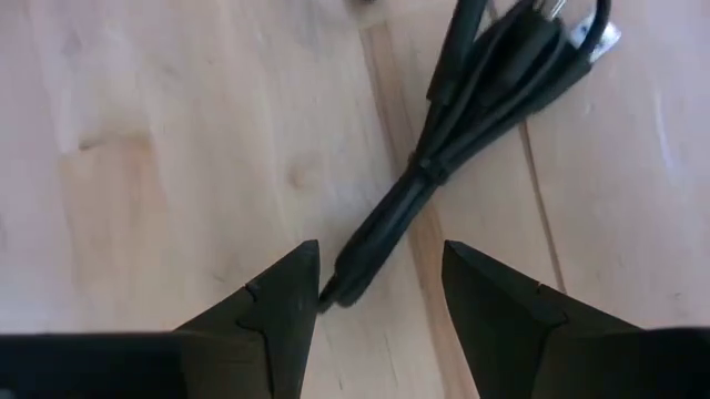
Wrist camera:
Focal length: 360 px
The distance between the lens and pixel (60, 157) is 14.8 cm.
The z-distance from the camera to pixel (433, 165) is 10.6 cm.
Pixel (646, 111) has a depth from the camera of 10.8 cm.
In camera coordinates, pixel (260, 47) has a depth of 13.2 cm.
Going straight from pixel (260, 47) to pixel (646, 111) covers 12.8 cm.
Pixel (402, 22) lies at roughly 12.3 cm from the camera.
